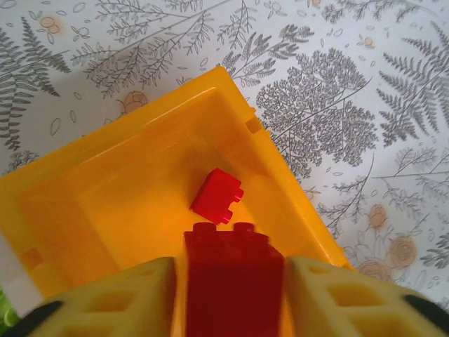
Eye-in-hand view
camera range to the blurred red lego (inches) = 3
